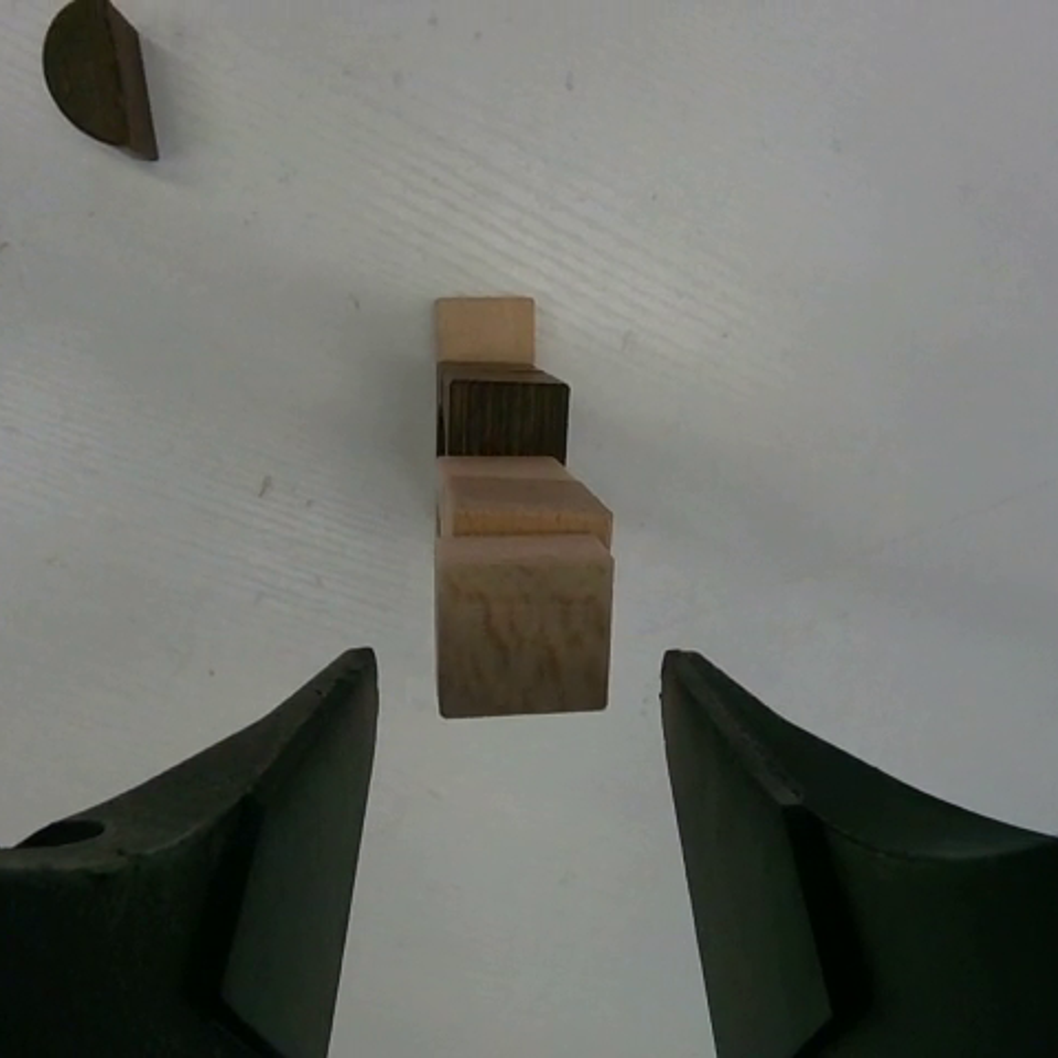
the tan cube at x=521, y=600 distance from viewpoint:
15 cm
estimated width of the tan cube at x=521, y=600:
3 cm
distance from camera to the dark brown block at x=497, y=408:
21 cm
